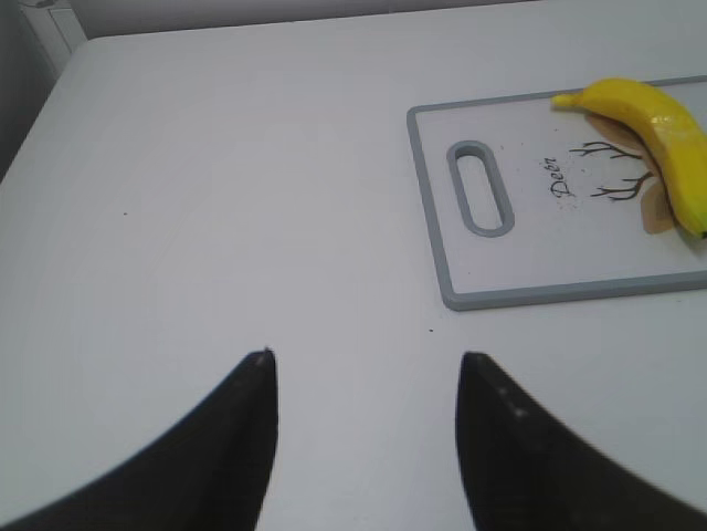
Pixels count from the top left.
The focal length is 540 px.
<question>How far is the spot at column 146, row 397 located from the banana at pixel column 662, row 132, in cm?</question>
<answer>Going straight from the spot at column 146, row 397 to the banana at pixel column 662, row 132 covers 43.8 cm.</answer>
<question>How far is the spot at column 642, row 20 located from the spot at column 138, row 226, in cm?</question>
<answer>Going straight from the spot at column 642, row 20 to the spot at column 138, row 226 covers 56.1 cm.</answer>
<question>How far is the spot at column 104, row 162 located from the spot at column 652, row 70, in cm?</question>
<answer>Going straight from the spot at column 104, row 162 to the spot at column 652, row 70 covers 54.2 cm.</answer>
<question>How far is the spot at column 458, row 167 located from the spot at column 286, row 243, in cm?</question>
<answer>Going straight from the spot at column 458, row 167 to the spot at column 286, row 243 covers 16.6 cm.</answer>
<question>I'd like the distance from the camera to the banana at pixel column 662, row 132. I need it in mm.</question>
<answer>The depth of the banana at pixel column 662, row 132 is 438 mm.</answer>
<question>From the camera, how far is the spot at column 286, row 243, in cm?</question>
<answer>Relative to the camera, the spot at column 286, row 243 sits at a depth of 44.2 cm.</answer>
